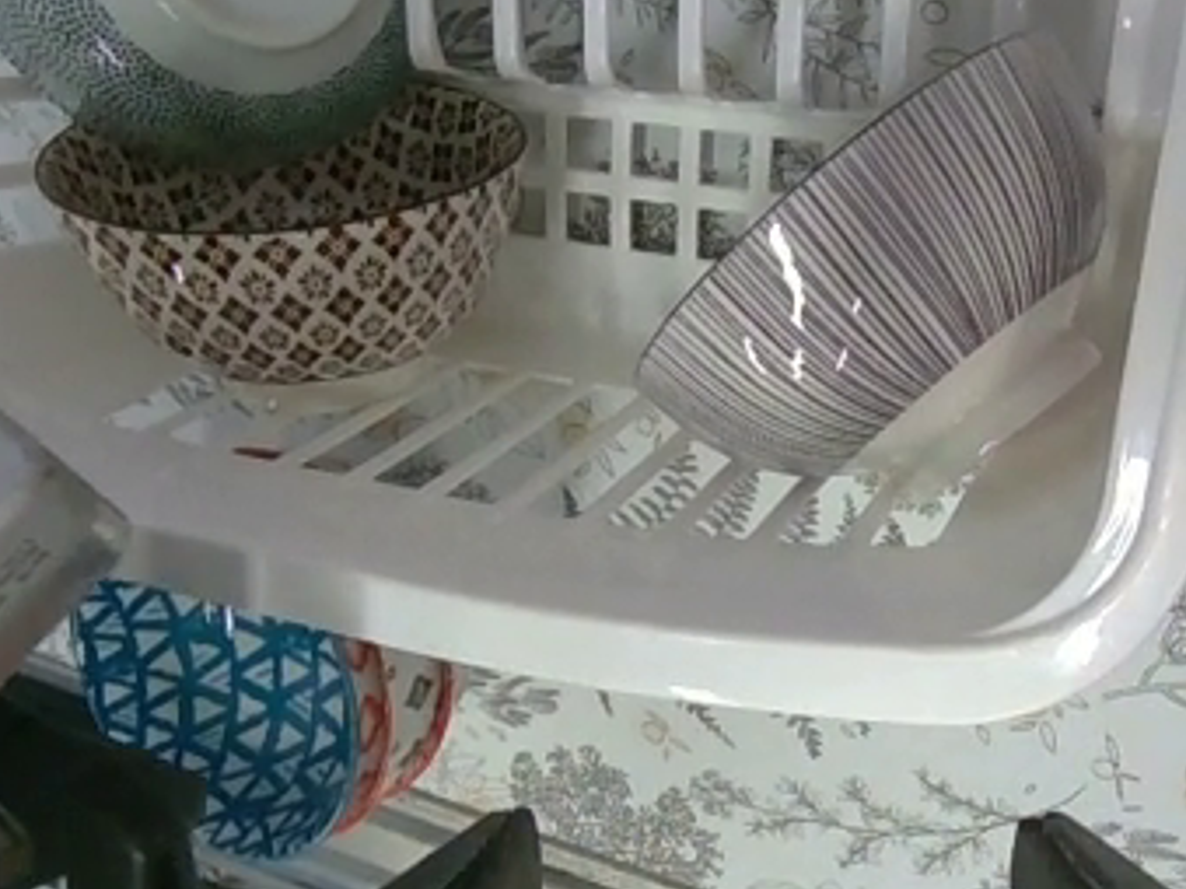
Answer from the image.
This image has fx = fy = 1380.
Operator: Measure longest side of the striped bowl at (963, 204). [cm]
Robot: 10.0
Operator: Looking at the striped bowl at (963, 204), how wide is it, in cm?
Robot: 4.5
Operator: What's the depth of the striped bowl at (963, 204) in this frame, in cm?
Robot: 24.6
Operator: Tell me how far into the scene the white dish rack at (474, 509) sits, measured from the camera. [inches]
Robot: 12.0
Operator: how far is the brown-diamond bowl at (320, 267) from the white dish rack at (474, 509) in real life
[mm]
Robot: 63
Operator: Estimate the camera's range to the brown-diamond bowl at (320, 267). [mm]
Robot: 301
